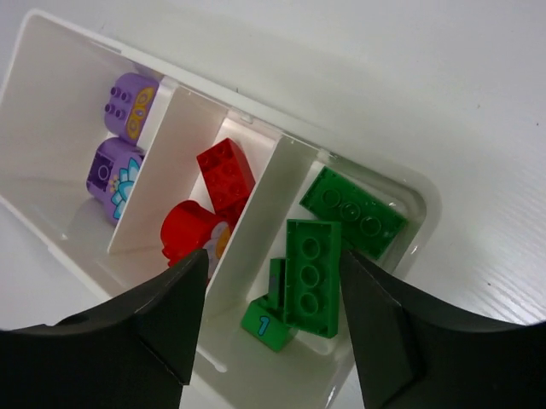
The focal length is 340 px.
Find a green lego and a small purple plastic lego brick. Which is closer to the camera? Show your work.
Green lego: at (313, 240), depth ≈ 19.7 cm
Small purple plastic lego brick: at (133, 91), depth ≈ 29.6 cm
Compare the depths: 19.7 < 29.6
Closer: green lego
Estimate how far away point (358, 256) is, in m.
0.131
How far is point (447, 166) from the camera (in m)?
0.210
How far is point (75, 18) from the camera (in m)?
0.369
